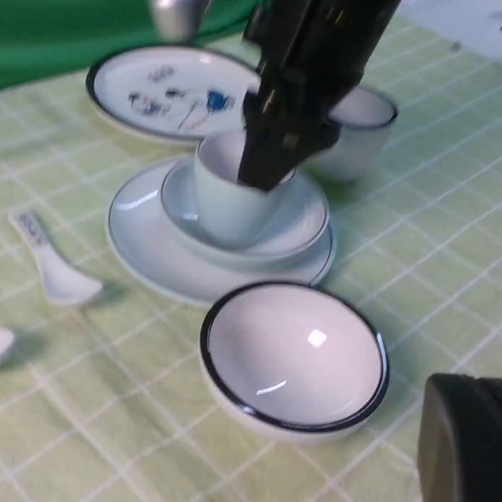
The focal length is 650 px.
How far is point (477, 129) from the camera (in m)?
0.705
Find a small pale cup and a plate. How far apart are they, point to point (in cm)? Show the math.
Small pale cup: at (236, 207), depth ≈ 44.6 cm
Plate: at (172, 271), depth ≈ 47.8 cm
Offset across the image ≈ 6.5 cm
Depth offset = 47.8 − 44.6 = 3.2 cm
Total distance = √(offset across the image² + depth offset²) = √(6.5² + 3.2²) = 7.2 cm
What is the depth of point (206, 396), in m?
0.416
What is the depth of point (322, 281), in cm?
50.5
